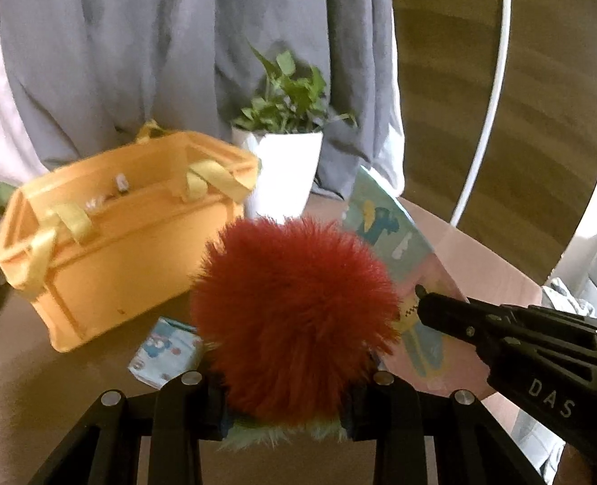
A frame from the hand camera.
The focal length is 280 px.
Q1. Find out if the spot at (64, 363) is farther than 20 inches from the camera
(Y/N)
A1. N

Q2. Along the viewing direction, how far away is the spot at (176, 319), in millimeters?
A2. ~265 millimeters

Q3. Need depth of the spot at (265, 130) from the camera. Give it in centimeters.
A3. ~33.6 centimeters

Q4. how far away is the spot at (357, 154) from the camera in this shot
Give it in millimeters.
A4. ~502 millimeters

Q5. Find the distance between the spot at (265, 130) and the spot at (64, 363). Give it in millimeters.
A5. ~369 millimeters

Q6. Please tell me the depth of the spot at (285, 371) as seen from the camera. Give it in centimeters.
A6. ~6.8 centimeters

